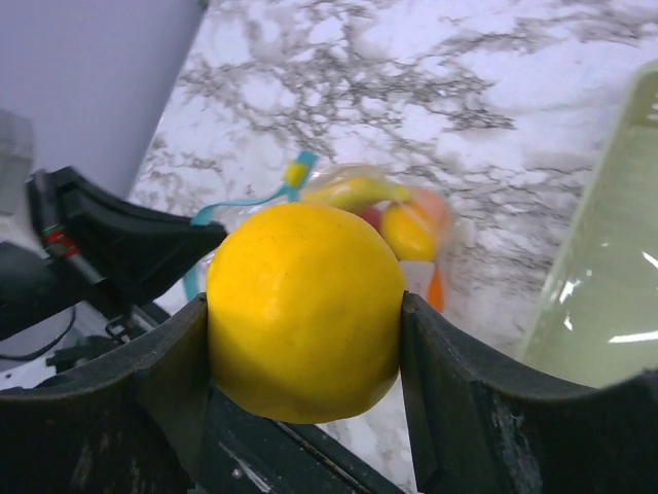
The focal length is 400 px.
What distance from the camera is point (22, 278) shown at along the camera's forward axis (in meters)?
0.24

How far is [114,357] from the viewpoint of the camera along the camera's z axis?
8.7 cm

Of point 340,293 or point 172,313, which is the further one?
point 172,313

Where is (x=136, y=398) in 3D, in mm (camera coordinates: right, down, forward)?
(-37, 28, 75)

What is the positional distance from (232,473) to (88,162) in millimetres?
543

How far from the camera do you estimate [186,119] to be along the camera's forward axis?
0.65 meters

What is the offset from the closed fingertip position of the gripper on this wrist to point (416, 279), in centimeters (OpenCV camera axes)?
(7.1, 0.3, 16.0)

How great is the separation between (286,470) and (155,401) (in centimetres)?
44.0

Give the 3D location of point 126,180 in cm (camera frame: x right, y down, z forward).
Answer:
(-37.6, -12.7, 73.4)

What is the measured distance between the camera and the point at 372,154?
0.48 metres

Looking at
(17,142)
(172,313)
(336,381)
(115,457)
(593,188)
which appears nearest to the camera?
(115,457)

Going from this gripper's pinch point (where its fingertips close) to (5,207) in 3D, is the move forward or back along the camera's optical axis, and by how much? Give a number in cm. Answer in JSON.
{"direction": "forward", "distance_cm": 5.2}

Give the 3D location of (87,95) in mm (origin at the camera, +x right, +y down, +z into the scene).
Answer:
(-390, -247, 635)

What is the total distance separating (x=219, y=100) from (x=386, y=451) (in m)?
0.54

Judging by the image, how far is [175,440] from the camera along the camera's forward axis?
93mm

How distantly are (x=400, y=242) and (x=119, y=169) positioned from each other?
1.981 feet

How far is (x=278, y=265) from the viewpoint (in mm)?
117

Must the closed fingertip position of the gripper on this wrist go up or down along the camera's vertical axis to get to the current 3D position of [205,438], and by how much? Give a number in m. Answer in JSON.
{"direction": "down", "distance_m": 0.034}

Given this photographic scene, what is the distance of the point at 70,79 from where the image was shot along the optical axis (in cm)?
60.9

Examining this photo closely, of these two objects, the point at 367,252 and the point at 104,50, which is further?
the point at 104,50

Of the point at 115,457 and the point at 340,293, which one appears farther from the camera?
the point at 340,293

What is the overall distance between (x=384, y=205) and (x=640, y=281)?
22.3 centimetres

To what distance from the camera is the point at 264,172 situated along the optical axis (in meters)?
0.55

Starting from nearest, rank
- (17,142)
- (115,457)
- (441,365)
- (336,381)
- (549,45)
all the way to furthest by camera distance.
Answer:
(115,457) → (441,365) → (336,381) → (17,142) → (549,45)

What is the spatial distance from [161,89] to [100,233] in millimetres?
576

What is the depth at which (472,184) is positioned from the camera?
414mm

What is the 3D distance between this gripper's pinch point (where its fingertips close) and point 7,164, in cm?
16.7
